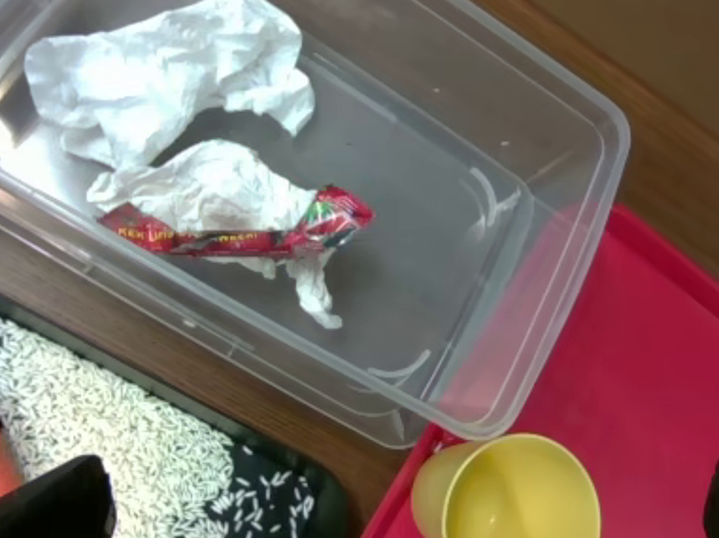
[INFO] fingertips to the red wrapper (m): 0.219
[INFO] the yellow cup left/right of gripper: right
[INFO] the yellow cup distance along gripper axis (m): 0.161
